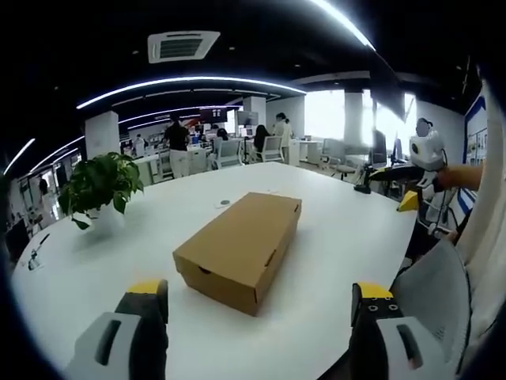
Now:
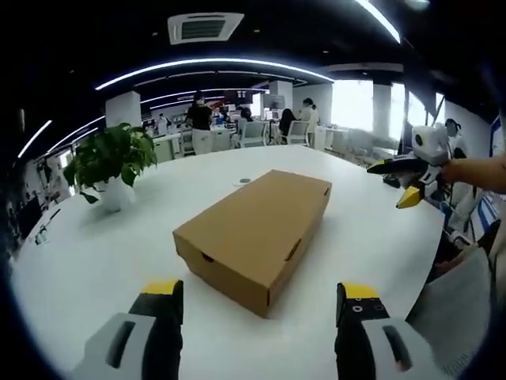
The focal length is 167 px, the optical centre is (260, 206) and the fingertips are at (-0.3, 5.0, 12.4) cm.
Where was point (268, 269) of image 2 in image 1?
[252, 273]
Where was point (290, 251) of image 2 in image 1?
[268, 259]
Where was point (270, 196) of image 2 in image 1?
[249, 217]
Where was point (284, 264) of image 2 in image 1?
[264, 269]
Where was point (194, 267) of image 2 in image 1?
[191, 281]
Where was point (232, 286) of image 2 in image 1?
[225, 291]
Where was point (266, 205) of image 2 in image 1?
[247, 225]
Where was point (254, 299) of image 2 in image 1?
[243, 300]
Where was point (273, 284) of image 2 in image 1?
[258, 284]
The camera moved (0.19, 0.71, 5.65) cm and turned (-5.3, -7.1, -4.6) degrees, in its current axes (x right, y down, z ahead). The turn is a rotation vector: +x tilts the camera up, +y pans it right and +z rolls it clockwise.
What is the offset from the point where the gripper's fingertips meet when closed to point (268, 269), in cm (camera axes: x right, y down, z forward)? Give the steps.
Same point in image 1: (252, 273)
Lens distortion: too large to triangulate
Estimated depth ≈ 16.0 cm
Right of the camera ≈ 0.8 cm
Down from the camera ≈ 6.3 cm
Offset = (right, down, depth) - fingertips = (0.8, 6.3, 16.0) - (-0.3, 5.0, 12.4) = (1.1, 1.3, 3.6) cm
Is that point where the fingertips would close? no
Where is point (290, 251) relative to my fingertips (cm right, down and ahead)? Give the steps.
Same point in image 1: (268, 259)
Lens distortion: small
Without the rotation = (268, 259) rotated by (5.3, 7.1, 4.6) degrees = (285, 244)
Disparity in y = 244 - 251 = -7 px, too small to triangulate
Estimated depth ≈ 18.1 cm
Right of the camera = (x - centre x) * depth / focal length = (290 - 260) * 18.1 / 167 = 3.3 cm
Down from the camera = (y - centre y) * depth / focal length = (251 - 206) * 18.1 / 167 = 4.9 cm
Offset = (right, down, depth) - fingertips = (3.3, 4.9, 18.1) - (-0.3, 5.0, 12.4) = (3.6, -0.1, 5.7) cm
Is that point where the fingertips would close? no
